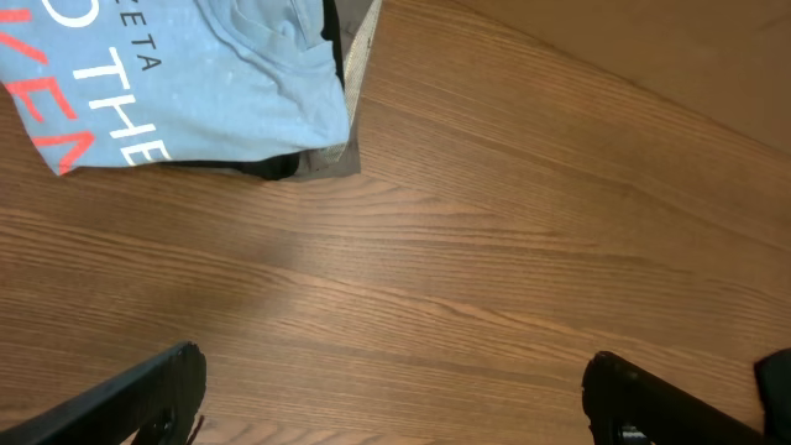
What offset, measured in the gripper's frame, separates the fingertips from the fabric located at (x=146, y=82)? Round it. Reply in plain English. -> 7 inches left, 1 inch up and 10 inches forward in the gripper frame.
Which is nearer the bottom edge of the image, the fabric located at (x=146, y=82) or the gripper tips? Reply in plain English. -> The gripper tips are closer to the bottom edge than the fabric located at (x=146, y=82).
